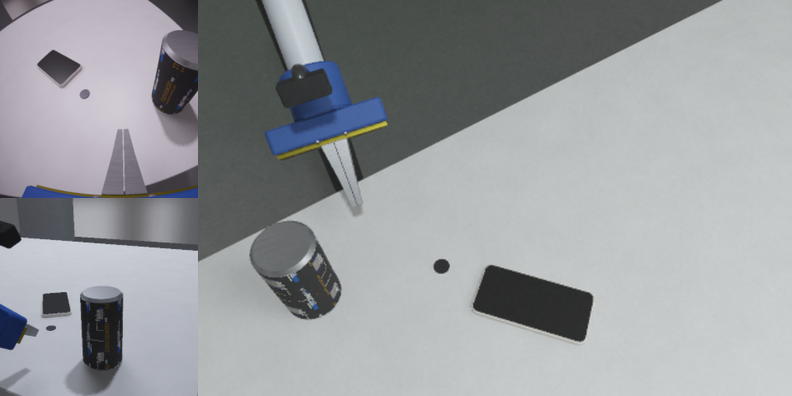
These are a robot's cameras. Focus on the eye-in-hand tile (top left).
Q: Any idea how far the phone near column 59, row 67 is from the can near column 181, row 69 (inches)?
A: 10.4
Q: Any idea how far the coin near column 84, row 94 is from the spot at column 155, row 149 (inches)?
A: 6.3
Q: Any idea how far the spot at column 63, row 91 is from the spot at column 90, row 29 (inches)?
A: 8.8
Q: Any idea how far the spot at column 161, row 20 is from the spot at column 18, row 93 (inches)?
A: 18.7
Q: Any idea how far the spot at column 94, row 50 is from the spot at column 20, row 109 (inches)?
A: 9.1
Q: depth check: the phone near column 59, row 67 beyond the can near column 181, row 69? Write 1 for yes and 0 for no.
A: 1
